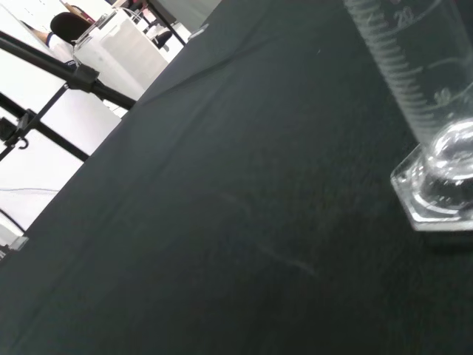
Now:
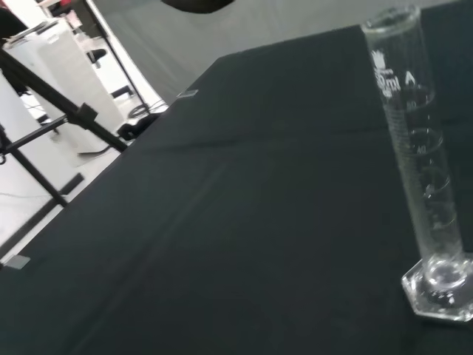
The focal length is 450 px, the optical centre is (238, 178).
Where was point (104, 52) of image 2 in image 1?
[169, 34]
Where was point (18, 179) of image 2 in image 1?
hidden
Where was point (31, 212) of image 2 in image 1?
hidden
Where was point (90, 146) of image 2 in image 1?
hidden
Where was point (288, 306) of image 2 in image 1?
[239, 248]
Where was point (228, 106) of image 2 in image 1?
[231, 28]
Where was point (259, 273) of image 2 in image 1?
[216, 210]
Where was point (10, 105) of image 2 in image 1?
[87, 102]
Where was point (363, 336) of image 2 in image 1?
[328, 279]
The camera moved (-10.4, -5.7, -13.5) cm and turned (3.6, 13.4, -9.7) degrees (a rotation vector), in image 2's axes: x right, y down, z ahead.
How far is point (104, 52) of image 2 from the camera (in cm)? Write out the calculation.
Same point in image 1: (169, 34)
Lens distortion: small
Without the rotation = (169, 34) rotated by (-3.6, -13.4, 9.7) degrees = (83, 38)
Parallax in x = 83 - 104 = -21 px
Pixels from centre = 83 - 238 = -155 px
Depth = (focal length · move right - pixels from centre · move ahead) / parallax = (450 · (-10.4) - (-155) · (-13.5)) / (-21) = (-4680 - 2092.5) / (-21) = -6772.5 / (-21) = 322.5 cm
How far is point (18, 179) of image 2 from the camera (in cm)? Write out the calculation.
Same point in image 1: hidden, so can't triangulate
Estimated depth ≈ 231.9 cm
